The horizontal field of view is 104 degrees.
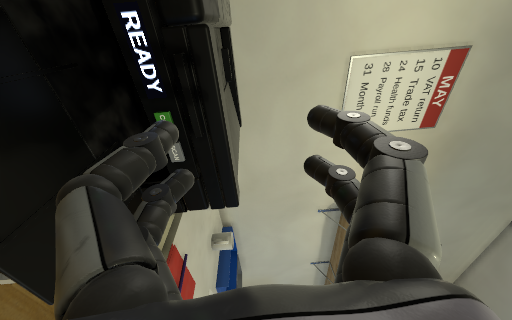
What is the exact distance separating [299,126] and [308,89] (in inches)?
6.42

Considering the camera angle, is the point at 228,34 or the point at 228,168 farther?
the point at 228,34

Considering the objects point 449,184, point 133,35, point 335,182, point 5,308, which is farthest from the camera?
point 449,184

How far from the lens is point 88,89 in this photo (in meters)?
0.230

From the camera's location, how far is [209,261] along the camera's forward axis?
2.884 feet

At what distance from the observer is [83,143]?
217 millimetres

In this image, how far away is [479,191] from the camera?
118.9cm

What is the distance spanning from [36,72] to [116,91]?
105 mm

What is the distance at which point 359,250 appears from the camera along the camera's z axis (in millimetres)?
45

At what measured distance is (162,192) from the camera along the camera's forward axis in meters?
0.120

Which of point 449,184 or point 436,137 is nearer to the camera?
point 436,137

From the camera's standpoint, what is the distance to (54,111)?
7.41 inches

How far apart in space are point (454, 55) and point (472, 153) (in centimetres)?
58.1

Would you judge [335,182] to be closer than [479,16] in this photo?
Yes

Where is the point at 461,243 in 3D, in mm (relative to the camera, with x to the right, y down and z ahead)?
(1528, 621, 1484)

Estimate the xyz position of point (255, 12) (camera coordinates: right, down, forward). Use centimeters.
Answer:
(-0.2, -49.2, 66.6)

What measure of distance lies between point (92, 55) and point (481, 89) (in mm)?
1316

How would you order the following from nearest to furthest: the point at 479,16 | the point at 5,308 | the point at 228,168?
1. the point at 228,168
2. the point at 479,16
3. the point at 5,308

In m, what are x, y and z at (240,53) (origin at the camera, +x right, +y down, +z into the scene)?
(-0.057, -0.390, 0.730)

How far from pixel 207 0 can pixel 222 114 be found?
12.6 centimetres

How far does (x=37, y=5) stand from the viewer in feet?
0.593

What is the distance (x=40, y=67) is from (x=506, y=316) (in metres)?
2.667

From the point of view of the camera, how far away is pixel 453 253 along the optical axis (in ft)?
5.105
